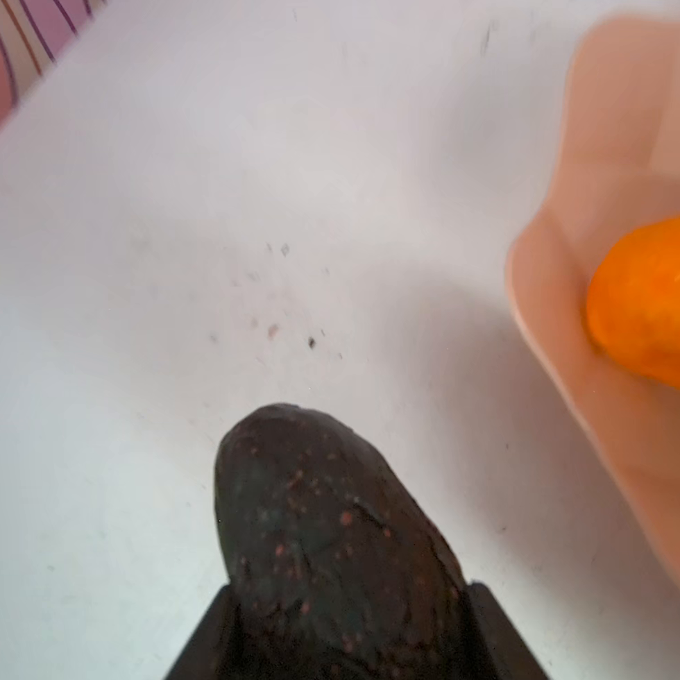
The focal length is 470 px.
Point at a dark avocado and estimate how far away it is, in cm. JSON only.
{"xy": [354, 678], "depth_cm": 7.7}
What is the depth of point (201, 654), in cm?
7.4
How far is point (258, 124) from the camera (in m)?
0.301
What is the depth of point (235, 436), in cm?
11.2
